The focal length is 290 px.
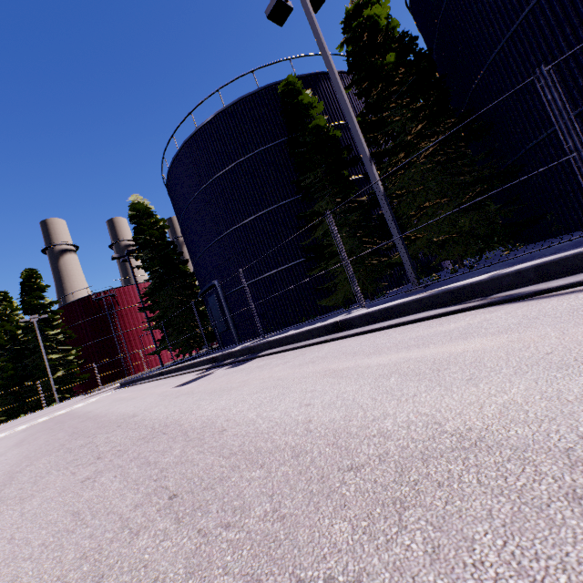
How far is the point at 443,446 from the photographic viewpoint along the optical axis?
3.50 feet

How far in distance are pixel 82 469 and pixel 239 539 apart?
92.5 inches

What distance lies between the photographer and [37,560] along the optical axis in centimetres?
129

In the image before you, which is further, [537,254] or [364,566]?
[537,254]

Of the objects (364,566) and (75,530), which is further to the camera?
(75,530)

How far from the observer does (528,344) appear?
173 centimetres

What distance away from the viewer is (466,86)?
11016mm

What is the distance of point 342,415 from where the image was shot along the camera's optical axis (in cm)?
167

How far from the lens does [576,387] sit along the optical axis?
114cm

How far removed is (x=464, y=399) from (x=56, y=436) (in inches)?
268

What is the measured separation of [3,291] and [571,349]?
5607 cm

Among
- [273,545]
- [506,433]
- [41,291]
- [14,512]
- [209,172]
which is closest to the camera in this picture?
[273,545]

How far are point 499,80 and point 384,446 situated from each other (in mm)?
12628

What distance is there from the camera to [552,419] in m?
1.00

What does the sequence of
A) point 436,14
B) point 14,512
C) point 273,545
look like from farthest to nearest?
point 436,14
point 14,512
point 273,545

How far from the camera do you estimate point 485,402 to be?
127cm

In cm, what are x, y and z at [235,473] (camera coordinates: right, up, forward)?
(-28, -90, 144)

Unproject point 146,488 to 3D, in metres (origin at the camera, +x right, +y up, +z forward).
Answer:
(-0.82, -1.11, 1.64)

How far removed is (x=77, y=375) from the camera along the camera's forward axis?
3931 centimetres

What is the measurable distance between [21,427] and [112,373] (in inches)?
1113

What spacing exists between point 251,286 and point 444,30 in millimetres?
13341

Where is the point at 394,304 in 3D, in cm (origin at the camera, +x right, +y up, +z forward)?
(154, -20, 435)
